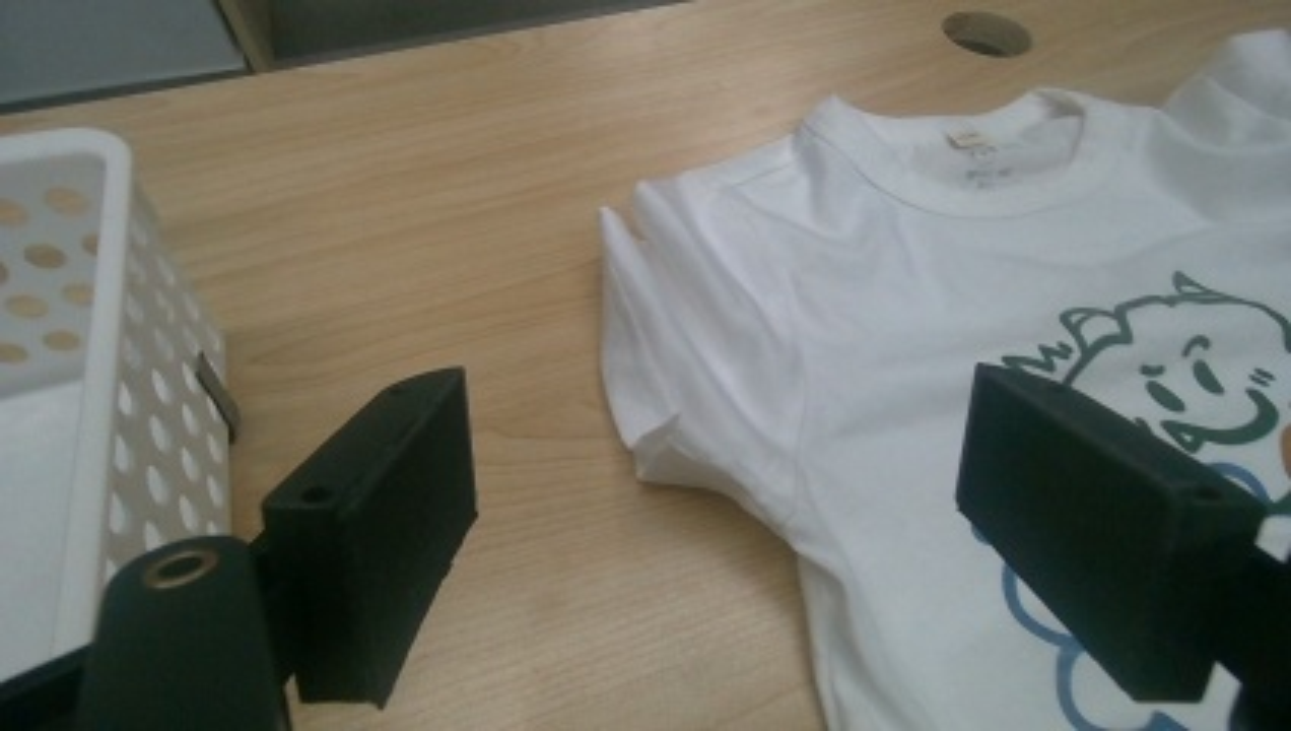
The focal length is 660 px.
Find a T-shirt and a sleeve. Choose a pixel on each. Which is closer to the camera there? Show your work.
T-shirt: pixel (1045, 236), depth ≈ 27.3 cm
Sleeve: pixel (701, 363), depth ≈ 22.7 cm
Depths: 22.7 < 27.3
Answer: sleeve
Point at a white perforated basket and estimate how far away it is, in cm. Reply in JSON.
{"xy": [114, 434], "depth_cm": 12.7}
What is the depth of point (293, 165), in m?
0.283
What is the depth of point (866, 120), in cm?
31.1
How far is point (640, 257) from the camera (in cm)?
24.7
